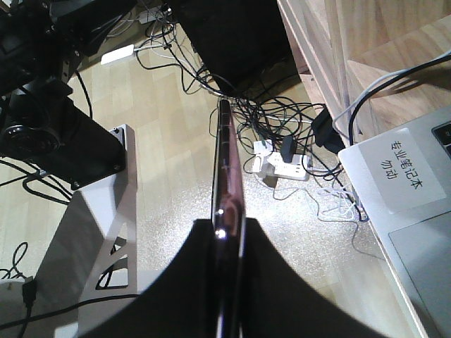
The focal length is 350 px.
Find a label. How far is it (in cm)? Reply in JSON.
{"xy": [406, 181], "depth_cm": 33.1}
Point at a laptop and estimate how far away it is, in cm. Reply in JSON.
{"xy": [398, 169], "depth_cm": 33.9}
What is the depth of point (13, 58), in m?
0.303
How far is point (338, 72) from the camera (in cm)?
48.3
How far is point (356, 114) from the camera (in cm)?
46.5
